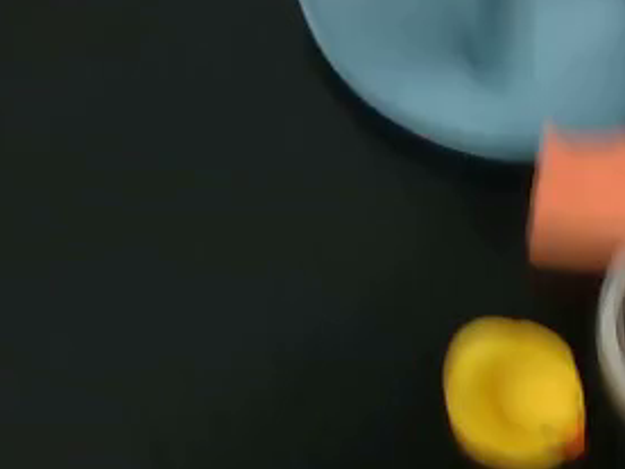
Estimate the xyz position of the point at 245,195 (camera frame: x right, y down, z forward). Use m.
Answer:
(-0.026, -0.015, 0.542)

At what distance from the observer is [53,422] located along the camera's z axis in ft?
1.635

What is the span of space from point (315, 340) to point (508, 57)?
13.8cm

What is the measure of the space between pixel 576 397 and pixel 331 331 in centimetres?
9.3

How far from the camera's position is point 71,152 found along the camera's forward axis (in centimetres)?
55.6

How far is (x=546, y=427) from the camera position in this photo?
0.480m

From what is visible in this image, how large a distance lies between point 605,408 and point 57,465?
0.644ft

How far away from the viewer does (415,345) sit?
19.89 inches

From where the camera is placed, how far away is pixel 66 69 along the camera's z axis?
1.892ft

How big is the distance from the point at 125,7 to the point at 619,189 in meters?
0.222

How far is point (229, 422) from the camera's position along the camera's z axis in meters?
0.494

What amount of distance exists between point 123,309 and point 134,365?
0.079 ft

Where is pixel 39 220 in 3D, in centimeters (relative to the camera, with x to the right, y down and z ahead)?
(-10.4, -0.5, 54.0)

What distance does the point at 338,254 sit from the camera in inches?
20.72

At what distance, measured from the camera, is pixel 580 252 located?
1.693 feet

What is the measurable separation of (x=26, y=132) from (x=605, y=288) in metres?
0.237

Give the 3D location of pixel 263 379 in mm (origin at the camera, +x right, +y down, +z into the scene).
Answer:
(-18, 53, 502)

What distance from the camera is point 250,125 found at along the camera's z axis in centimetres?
55.8
